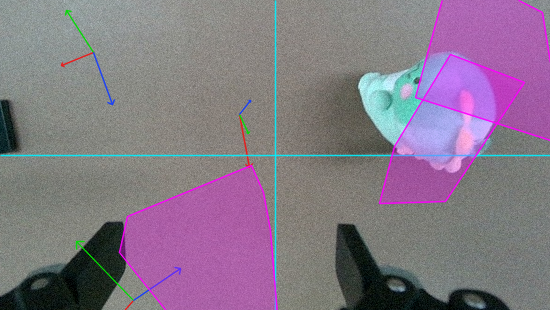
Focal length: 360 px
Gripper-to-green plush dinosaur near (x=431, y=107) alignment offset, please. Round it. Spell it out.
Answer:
Right: eight inches, up: one inch
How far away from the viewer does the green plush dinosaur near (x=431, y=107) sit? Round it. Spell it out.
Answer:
Fifteen inches
